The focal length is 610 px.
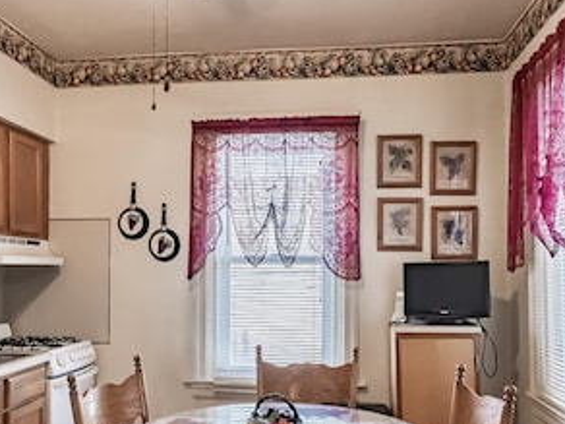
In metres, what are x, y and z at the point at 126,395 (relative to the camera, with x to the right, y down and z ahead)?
(-0.60, 0.71, 2.28)

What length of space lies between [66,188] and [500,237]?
2.69 m

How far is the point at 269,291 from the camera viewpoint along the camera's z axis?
12.0ft

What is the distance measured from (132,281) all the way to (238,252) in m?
0.71

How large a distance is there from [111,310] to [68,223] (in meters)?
0.63

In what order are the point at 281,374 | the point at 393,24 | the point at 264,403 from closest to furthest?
1. the point at 264,403
2. the point at 281,374
3. the point at 393,24

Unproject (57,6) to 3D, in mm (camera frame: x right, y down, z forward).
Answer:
(-1138, -1022, 3124)

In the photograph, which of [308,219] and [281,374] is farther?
[308,219]

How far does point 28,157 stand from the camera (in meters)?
3.69

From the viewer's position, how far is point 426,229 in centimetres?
359

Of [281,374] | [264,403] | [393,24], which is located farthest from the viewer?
[393,24]

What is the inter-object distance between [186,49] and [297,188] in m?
1.06

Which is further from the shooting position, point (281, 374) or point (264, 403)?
point (281, 374)

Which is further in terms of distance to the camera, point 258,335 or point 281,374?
point 258,335

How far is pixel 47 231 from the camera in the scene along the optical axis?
12.7 feet

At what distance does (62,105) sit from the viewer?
12.9ft

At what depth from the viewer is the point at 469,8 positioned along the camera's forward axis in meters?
3.20

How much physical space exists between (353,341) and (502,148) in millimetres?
1419

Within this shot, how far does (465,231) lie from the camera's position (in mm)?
3555

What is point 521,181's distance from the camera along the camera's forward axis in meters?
3.08

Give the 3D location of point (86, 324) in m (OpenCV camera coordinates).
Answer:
(-1.25, 0.72, 3.79)

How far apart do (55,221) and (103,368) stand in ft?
3.27

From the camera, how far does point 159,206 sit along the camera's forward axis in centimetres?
378
